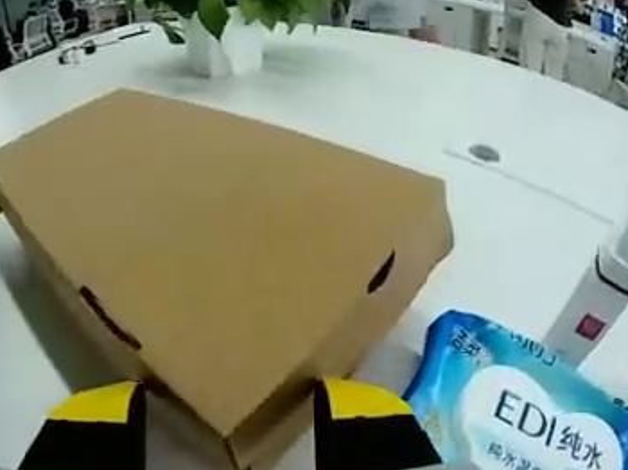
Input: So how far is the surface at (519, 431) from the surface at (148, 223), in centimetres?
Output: about 19.1 cm
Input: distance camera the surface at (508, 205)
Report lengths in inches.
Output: about 12.9 in
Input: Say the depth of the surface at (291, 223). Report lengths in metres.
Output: about 0.153 m
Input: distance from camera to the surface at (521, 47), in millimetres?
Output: about 2128 mm
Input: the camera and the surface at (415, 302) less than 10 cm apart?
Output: no
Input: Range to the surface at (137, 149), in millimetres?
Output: about 204 mm
